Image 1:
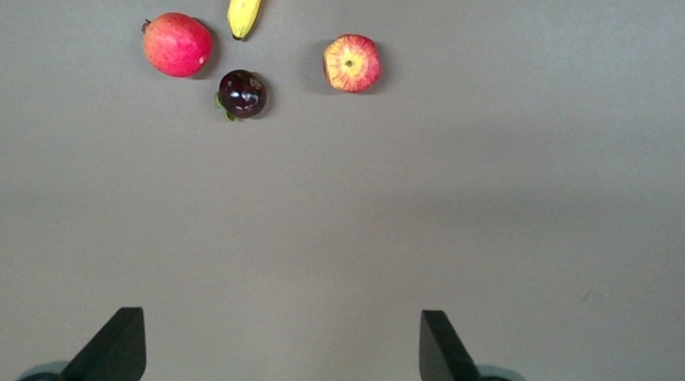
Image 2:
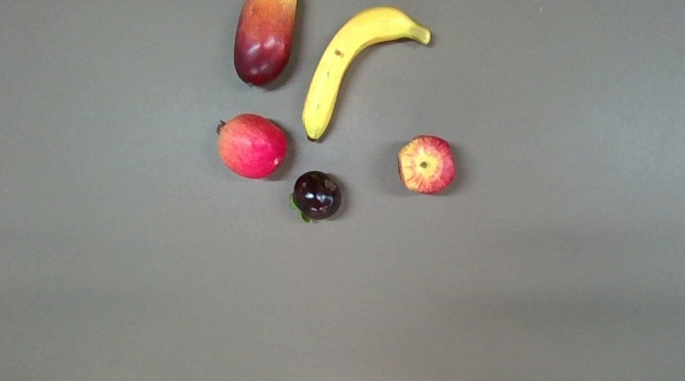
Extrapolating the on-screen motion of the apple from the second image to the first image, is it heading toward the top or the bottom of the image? The top.
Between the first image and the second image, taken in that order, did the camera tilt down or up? Up.
